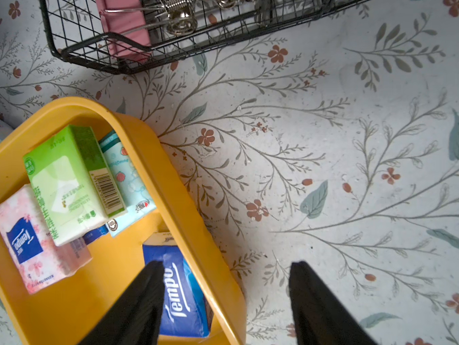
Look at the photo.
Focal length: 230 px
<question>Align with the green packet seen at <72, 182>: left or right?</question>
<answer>left</answer>
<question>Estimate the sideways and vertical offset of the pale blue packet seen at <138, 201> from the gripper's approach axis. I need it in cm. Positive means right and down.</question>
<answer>[-8.0, 4.3]</answer>
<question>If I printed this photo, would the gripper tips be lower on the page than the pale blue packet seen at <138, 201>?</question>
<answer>yes</answer>
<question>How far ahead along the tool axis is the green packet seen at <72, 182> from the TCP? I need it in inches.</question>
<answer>3.1</answer>
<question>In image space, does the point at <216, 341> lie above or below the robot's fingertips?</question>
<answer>below</answer>
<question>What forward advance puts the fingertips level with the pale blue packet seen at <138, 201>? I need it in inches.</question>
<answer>3.7</answer>
